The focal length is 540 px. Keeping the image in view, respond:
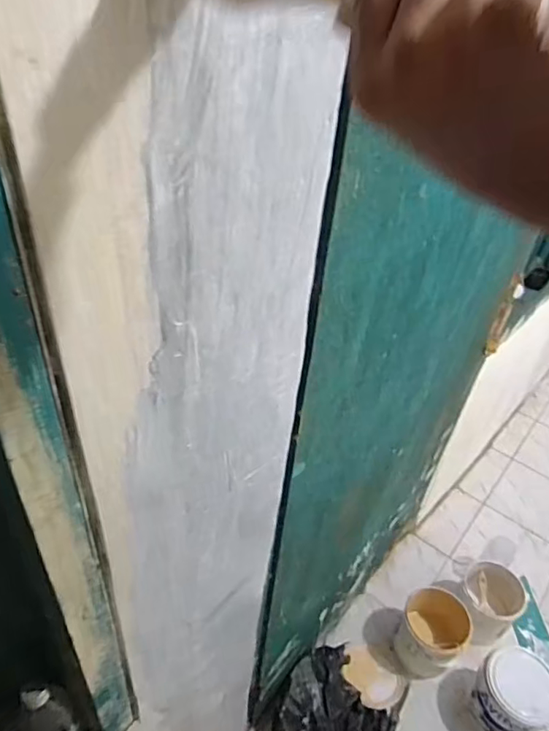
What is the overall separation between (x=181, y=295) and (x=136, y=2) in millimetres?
174

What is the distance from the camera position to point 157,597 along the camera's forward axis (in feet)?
1.95

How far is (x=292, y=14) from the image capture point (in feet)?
1.04

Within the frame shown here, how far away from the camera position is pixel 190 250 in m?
0.36

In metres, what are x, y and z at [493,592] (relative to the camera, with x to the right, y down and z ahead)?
(0.695, 0.720, 1.700)

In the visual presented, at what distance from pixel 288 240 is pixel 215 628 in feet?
2.02

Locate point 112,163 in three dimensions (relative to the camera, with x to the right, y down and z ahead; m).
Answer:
(-0.088, -0.110, 0.290)

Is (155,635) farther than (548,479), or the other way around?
(548,479)

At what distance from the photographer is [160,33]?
0.27 metres

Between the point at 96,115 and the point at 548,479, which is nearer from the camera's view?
the point at 96,115

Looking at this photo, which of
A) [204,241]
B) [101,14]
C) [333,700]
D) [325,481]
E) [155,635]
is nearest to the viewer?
[101,14]

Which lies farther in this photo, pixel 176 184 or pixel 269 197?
pixel 269 197

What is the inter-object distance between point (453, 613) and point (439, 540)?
44.0 centimetres

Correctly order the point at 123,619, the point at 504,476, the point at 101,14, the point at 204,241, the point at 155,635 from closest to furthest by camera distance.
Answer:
1. the point at 101,14
2. the point at 204,241
3. the point at 123,619
4. the point at 155,635
5. the point at 504,476

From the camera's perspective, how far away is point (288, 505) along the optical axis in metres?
0.80

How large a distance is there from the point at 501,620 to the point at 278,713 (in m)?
0.71

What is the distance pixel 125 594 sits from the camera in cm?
54.1

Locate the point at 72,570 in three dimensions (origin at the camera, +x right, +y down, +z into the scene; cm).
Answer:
(-17.3, 17.6, 45.8)

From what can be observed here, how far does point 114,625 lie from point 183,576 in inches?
3.41

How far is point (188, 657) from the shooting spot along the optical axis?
774 millimetres

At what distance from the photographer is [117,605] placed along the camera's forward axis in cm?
53.9

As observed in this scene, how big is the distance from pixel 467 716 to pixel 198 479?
1.45m

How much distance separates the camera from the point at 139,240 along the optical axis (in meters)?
0.33
